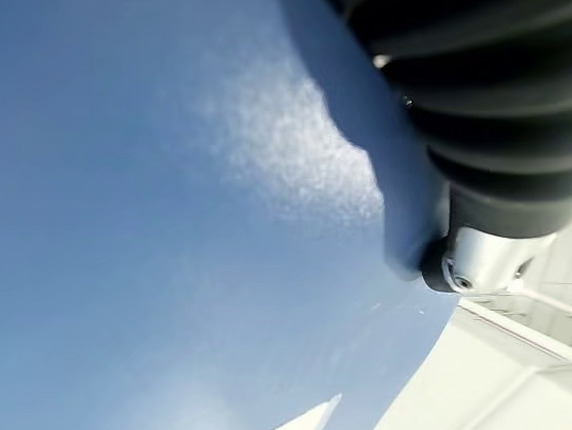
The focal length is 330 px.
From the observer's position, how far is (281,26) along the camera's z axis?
0.057 meters

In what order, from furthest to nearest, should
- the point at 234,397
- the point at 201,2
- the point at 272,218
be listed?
the point at 234,397, the point at 272,218, the point at 201,2

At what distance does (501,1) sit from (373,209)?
5.2cm

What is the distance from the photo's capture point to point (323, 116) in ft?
0.225

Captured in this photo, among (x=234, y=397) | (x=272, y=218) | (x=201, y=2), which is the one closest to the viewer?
(x=201, y=2)

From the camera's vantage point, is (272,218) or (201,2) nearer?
(201,2)

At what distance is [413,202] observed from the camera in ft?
0.310

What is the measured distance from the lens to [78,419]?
0.078 metres

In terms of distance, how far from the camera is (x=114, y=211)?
6.3 centimetres

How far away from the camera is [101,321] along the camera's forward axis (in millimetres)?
74

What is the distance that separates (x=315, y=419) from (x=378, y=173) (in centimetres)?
9.6

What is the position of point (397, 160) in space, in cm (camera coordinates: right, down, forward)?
(2.8, -1.4, 8.4)

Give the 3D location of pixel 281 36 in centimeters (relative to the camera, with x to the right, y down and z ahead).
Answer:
(-0.1, -2.9, 5.7)

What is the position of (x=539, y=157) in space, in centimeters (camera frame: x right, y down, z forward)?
(4.7, -1.0, 6.1)

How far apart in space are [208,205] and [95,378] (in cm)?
5.2

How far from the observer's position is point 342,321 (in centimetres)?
10.9

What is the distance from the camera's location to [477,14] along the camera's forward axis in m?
0.054

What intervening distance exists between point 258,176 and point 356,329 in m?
0.073

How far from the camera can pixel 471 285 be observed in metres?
0.088

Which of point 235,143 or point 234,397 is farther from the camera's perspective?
point 234,397

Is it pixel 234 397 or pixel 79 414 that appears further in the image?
pixel 234 397

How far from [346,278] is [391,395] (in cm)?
8.4
